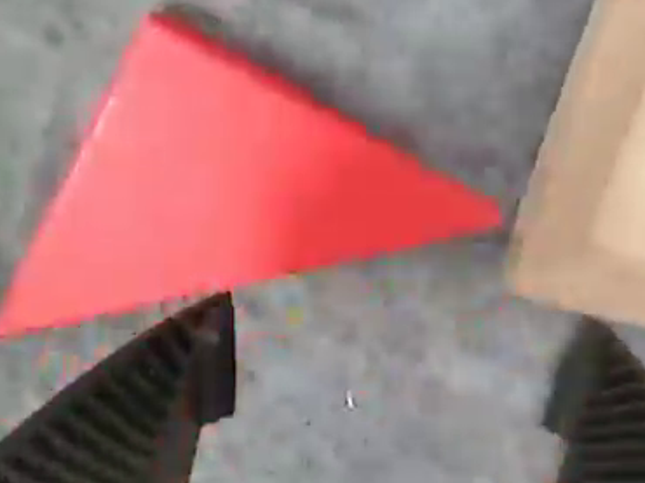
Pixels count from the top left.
What is the true 3D distance from the point at (441,39) to the red triangle at (224,187)? Measure in cm.
Answer:
~4.4 cm
Would the red triangle at (224,187) be more than 6.6 cm from the camera in this shot? Write 1 for yes and 0 for no.
Answer:
1
Could you tell me how far apart the point at (217,95) and the point at (339,318) really are? Measure in cm.
Answer:
About 5.1 cm, straight-line.
From this vantage point, how far off is the point at (128,4)? Measure in cm.
Answer:
Depth: 12.8 cm.
